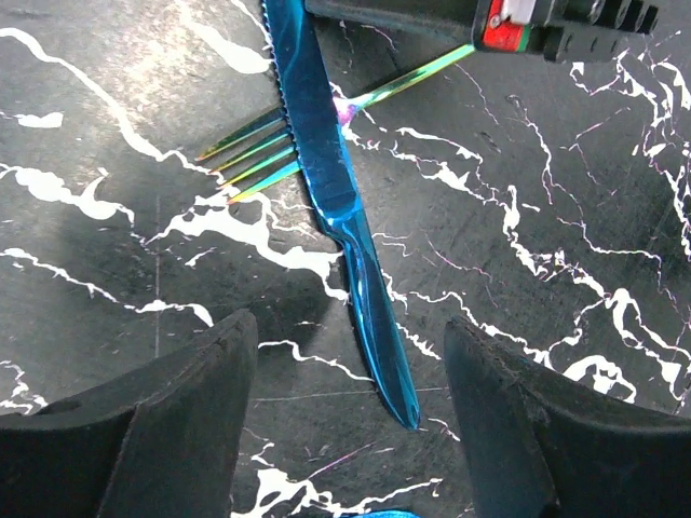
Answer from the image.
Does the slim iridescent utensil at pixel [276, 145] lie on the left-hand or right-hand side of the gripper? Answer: left
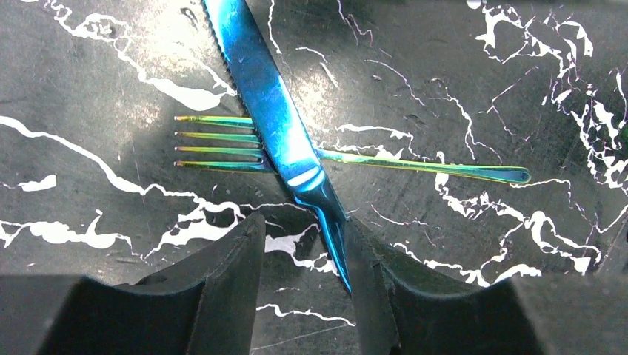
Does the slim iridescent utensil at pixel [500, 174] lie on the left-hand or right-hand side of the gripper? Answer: right
